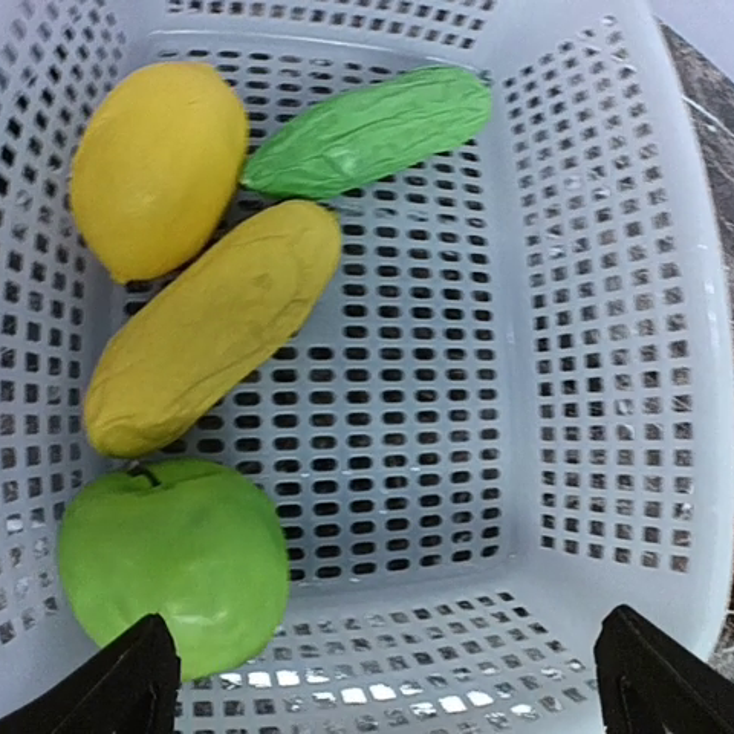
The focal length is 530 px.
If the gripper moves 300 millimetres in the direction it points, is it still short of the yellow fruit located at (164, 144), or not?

no

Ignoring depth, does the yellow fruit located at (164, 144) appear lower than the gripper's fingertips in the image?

no

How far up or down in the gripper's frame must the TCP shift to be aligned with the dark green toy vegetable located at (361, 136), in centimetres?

up: 9.2 centimetres

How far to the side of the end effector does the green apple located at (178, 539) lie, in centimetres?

left: 5.9 centimetres

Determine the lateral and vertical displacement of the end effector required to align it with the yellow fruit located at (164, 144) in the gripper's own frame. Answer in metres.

left: 0.078 metres and up: 0.093 metres

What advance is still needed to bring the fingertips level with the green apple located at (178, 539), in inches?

1.7 inches

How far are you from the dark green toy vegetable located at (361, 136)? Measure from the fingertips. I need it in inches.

7.2 inches

